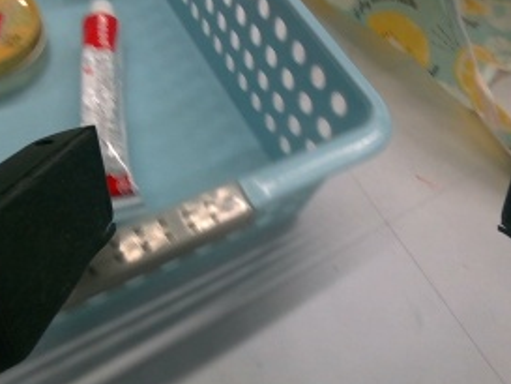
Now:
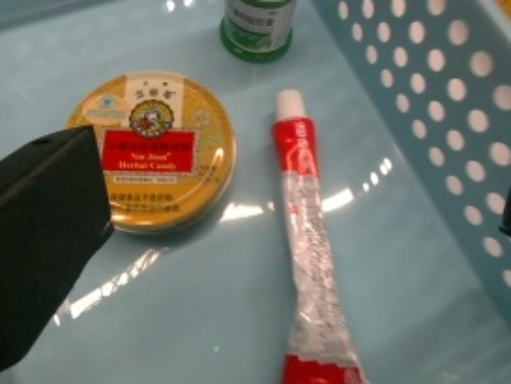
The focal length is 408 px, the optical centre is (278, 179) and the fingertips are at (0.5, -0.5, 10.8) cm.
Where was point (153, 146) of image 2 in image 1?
out of view
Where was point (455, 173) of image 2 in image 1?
[227, 50]
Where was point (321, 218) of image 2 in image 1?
[111, 78]
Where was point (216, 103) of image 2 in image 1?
out of view
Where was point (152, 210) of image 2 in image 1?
out of view
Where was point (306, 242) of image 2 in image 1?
[96, 91]
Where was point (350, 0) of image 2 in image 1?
out of view
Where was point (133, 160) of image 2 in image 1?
out of view
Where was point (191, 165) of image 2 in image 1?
out of view
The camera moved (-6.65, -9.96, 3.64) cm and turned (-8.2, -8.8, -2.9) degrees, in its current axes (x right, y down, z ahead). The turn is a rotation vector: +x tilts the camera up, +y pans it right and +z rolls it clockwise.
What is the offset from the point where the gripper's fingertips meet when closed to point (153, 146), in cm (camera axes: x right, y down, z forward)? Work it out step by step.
In image 1: out of view, so can't triangulate
Depth by eye ~ 16.6 cm
Right of the camera = (x - centre x) * depth / focal length = (153 - 278) * 16.6 / 408 = -5.1 cm
Down from the camera = (y - centre y) * depth / focal length = (146 - 179) * 16.6 / 408 = -1.3 cm
Offset = (right, down, depth) - fingertips = (-5.1, -1.3, 16.6) - (0.5, -0.5, 10.8) = (-5.6, -0.8, 5.8) cm
If I closed now, would that point be between the fingertips? no
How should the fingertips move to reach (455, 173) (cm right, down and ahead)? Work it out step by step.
In image 1: (227, 50)
Lens distortion: small
Corrected for the turn = (227, 50) rotated by (8.2, 8.8, 2.9) degrees = (297, -18)
Shift in y = -18 - 173 = -191 px
Pixels from centre = -18 - 179 = -197 px
Depth = (focal length * move down - pixels from centre * move ahead) / shift = (408 * (-9.96) - (-197) * 3.64) / (-191) = (-4063.68 - (-717.08)) / (-191) = -3346.6 / (-191) = 17.5 cm
Right of the camera = (x - centre x) * depth / focal length = (455 - 278) * 17.5 / 408 = 7.6 cm
Down from the camera = (y - centre y) * depth / focal length = (173 - 179) * 17.5 / 408 = -0.3 cm
Offset = (right, down, depth) - fingertips = (7.6, -0.3, 17.5) - (0.5, -0.5, 10.8) = (7.1, 0.2, 6.7) cm
If I closed now, would that point be between the fingertips? no
